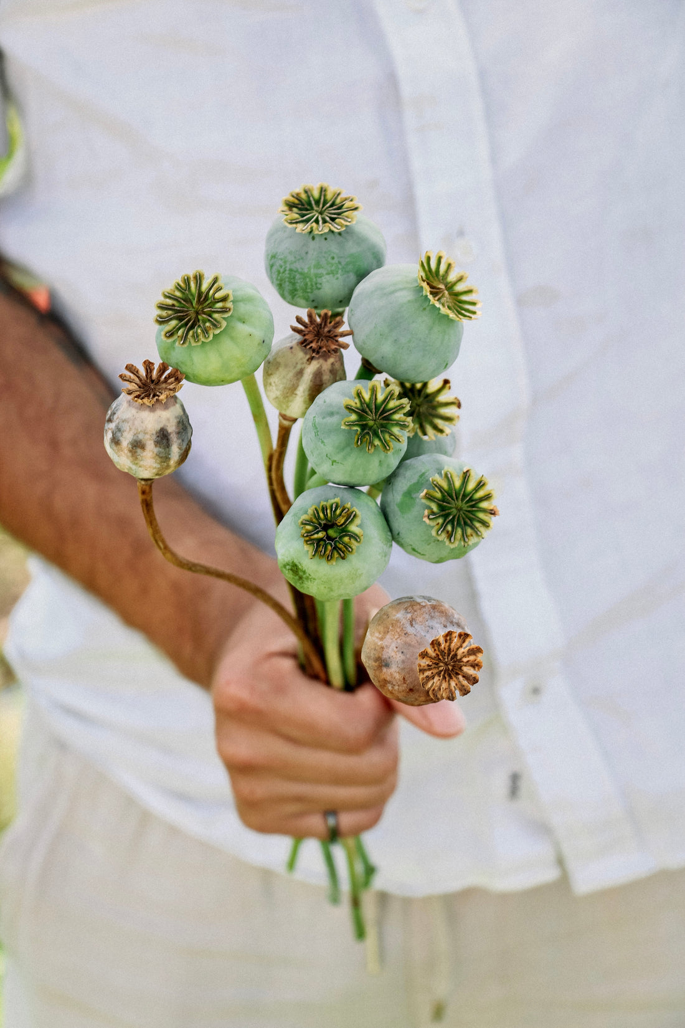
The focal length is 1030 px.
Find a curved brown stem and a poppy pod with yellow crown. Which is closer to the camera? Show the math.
Curved brown stem: pixel (226, 577), depth ≈ 49.7 cm
Poppy pod with yellow crown: pixel (412, 317), depth ≈ 41.5 cm
Comparison: 41.5 < 49.7
Answer: poppy pod with yellow crown
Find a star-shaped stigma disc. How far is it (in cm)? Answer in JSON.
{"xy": [450, 665], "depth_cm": 42.4}
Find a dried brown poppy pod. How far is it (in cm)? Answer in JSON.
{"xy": [420, 652], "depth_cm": 42.4}
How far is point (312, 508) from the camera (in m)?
0.416
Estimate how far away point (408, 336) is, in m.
0.418
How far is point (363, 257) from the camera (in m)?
0.448
